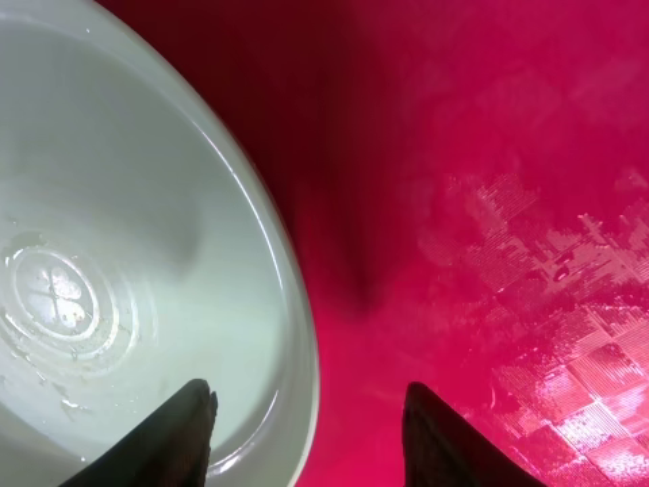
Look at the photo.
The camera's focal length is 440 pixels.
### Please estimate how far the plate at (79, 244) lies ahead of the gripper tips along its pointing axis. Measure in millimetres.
37 millimetres

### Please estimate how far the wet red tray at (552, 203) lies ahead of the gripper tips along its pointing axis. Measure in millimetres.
18 millimetres

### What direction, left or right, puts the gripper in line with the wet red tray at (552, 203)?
right

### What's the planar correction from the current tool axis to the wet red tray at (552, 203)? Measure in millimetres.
54 millimetres to the right and 39 millimetres up

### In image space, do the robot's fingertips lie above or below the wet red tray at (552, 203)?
below

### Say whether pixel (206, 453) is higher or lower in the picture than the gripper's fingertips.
lower

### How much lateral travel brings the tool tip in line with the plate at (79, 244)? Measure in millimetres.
62 millimetres to the left

